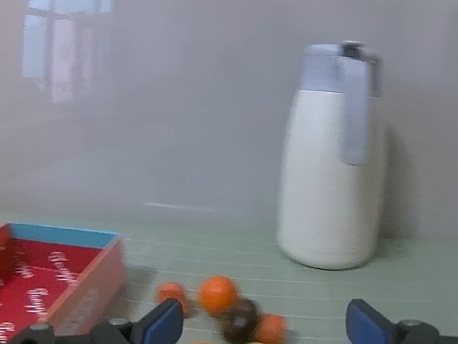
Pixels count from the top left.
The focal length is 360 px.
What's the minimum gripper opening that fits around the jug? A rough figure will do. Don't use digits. Thirteen centimetres.
